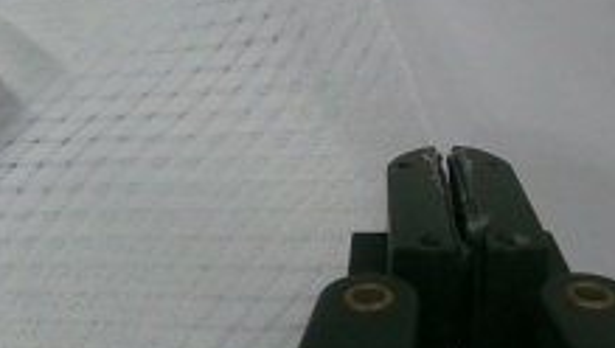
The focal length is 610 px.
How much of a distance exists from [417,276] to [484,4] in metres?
0.082

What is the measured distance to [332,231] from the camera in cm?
11.3

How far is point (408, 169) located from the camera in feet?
0.304

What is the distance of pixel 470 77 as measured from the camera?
0.128 metres

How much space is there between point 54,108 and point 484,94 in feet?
0.343

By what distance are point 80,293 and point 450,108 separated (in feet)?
0.268

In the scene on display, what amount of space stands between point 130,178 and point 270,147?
31 millimetres

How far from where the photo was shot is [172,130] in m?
0.138

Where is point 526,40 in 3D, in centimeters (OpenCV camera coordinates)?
(4.7, -2.9, 12.7)

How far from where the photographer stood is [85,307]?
0.123 meters

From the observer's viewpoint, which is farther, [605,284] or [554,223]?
[554,223]

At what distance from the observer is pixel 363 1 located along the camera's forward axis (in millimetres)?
144

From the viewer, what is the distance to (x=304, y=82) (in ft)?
0.431

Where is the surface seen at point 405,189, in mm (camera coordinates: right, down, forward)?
(14, 2, 87)

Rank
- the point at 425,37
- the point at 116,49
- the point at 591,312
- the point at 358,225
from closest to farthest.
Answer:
the point at 591,312 < the point at 358,225 < the point at 425,37 < the point at 116,49

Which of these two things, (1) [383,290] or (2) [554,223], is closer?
(1) [383,290]

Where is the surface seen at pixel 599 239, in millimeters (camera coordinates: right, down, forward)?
(55, 12, 108)

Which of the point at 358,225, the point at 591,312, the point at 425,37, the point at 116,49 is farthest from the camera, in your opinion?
the point at 116,49

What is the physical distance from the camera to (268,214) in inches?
4.70

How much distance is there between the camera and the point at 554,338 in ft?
0.206

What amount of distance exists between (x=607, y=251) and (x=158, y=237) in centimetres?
8.6

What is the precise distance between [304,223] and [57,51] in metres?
0.094

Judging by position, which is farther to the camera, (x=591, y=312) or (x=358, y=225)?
(x=358, y=225)
